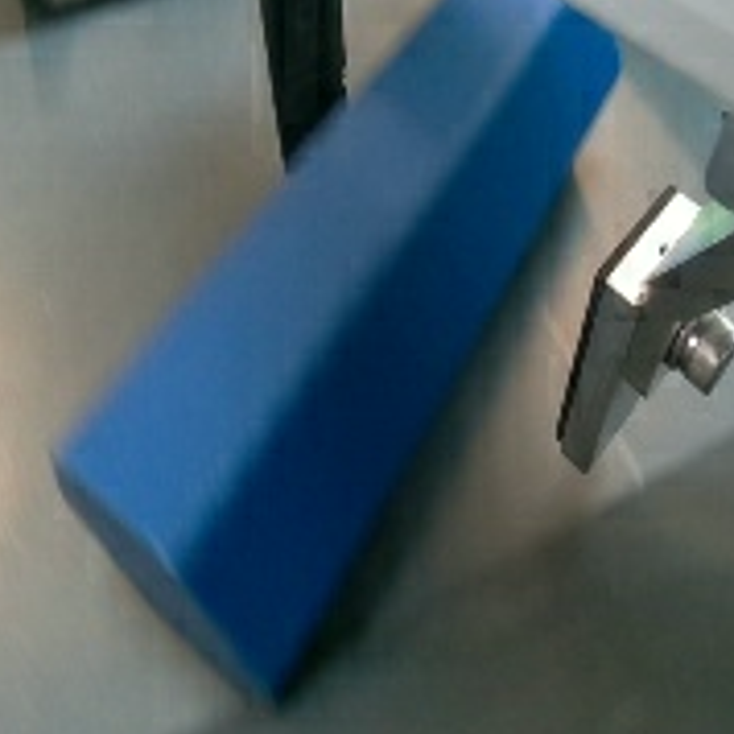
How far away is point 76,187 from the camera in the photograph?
0.197 meters

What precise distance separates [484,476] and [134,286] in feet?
0.333

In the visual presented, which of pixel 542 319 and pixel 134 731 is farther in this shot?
pixel 542 319

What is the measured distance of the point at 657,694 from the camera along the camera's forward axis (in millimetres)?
77

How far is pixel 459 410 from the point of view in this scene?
15.3 cm

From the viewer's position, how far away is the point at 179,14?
0.239 meters

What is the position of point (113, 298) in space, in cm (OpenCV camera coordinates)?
(-6.7, -1.4, 17.6)

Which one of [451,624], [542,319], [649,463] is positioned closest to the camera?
[451,624]

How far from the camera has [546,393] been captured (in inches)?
6.03

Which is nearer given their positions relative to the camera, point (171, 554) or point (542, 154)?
point (171, 554)

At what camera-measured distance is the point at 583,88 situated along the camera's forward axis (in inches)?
6.22

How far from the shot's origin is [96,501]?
3.85 inches

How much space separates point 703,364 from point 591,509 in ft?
0.134

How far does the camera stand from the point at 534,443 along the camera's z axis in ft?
0.483

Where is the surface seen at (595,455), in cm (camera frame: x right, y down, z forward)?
(4.6, 1.3, 12.7)

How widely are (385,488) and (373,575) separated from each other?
0.075 ft

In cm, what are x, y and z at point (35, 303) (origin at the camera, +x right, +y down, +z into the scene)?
(-8.8, -1.3, 17.6)

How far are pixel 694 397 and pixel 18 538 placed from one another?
0.515 feet

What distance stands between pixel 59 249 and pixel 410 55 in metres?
0.108

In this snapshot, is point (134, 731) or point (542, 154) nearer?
point (134, 731)

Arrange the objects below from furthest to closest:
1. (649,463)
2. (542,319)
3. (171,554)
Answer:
(542,319)
(649,463)
(171,554)

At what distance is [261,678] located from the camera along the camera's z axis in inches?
3.99

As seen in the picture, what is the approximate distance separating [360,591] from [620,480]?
0.200 feet
